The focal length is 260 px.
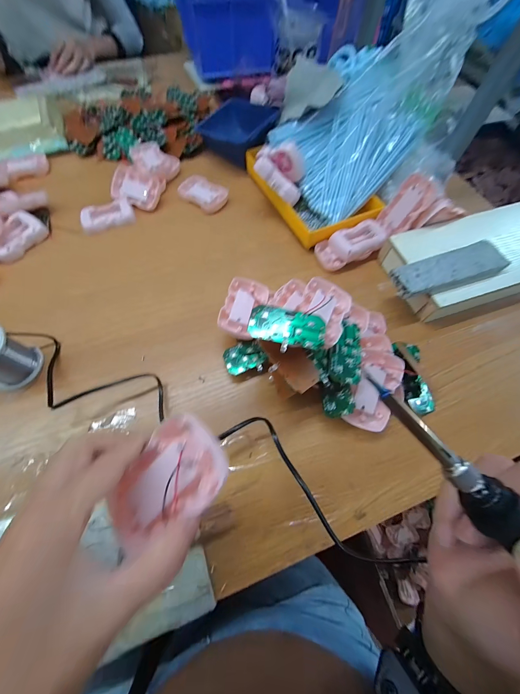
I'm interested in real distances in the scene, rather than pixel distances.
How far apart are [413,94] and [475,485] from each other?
57.5 cm

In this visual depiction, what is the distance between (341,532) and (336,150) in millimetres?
543

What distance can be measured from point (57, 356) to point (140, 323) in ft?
0.368

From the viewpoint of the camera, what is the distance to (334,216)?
423mm

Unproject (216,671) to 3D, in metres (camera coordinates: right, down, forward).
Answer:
(-0.042, 0.315, 0.250)

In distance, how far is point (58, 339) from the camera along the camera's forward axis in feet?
1.174

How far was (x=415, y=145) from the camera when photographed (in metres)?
0.424

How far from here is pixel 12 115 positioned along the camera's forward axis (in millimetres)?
571

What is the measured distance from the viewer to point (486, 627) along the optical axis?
0.127 metres

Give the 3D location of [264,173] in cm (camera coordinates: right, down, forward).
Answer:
(0.7, -27.1, 40.3)

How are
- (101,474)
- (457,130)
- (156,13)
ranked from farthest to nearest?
(156,13)
(457,130)
(101,474)

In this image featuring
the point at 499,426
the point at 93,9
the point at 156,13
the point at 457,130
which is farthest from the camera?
the point at 156,13

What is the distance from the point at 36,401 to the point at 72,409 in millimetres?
50

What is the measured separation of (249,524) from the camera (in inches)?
10.75

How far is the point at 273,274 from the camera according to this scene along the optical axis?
397 millimetres

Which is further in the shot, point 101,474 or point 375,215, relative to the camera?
point 375,215

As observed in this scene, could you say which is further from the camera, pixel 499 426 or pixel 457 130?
pixel 457 130

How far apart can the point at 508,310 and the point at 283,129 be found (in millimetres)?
475

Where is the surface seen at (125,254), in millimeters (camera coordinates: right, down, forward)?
(-226, -155, 432)

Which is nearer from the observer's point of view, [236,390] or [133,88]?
[236,390]

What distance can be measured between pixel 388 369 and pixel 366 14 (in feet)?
2.324

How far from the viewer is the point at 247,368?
1.061ft

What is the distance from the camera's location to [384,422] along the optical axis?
0.293m
